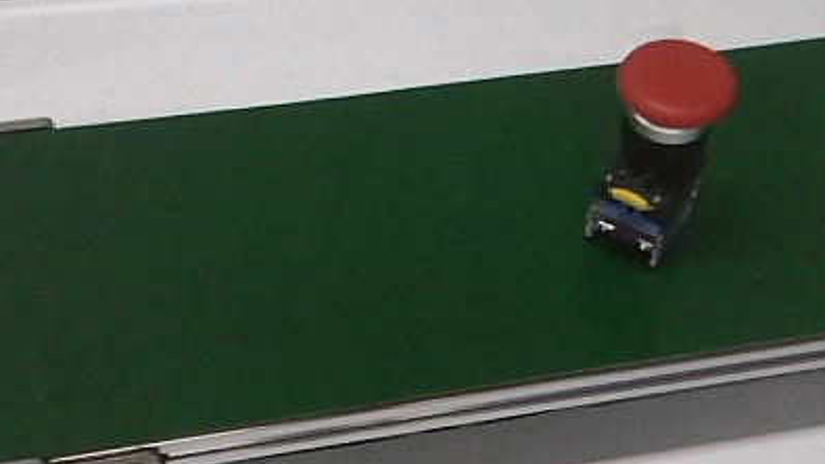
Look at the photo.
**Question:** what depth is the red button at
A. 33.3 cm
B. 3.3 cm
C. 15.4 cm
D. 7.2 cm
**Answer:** A.

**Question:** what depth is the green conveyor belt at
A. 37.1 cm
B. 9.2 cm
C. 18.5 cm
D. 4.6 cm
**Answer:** A.

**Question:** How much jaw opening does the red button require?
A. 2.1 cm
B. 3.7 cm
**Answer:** B.

